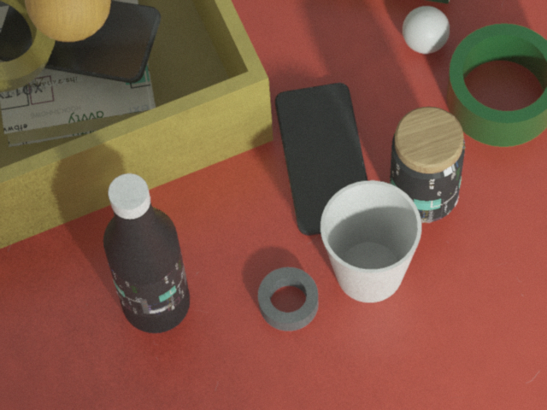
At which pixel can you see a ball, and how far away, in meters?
(426, 29), 1.693 meters

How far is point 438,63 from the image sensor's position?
1724mm

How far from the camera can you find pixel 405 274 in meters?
1.641

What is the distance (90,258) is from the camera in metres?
1.657

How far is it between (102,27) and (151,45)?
0.051 metres

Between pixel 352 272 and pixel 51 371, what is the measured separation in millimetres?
278

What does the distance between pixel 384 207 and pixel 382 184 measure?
0.110ft

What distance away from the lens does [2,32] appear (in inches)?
67.12

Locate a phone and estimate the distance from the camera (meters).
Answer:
(319, 148), 1.684 meters

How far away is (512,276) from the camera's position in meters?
1.637

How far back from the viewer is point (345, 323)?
5.331 feet

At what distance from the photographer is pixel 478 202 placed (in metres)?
1.666

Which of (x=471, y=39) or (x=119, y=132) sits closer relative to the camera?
(x=119, y=132)

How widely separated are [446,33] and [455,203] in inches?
6.30

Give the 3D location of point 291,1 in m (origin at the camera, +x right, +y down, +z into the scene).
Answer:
(0.016, -0.190, 1.756)

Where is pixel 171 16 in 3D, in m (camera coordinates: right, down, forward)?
(-0.095, -0.175, 1.750)

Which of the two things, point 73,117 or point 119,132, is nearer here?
point 119,132

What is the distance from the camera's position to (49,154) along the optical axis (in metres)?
1.566
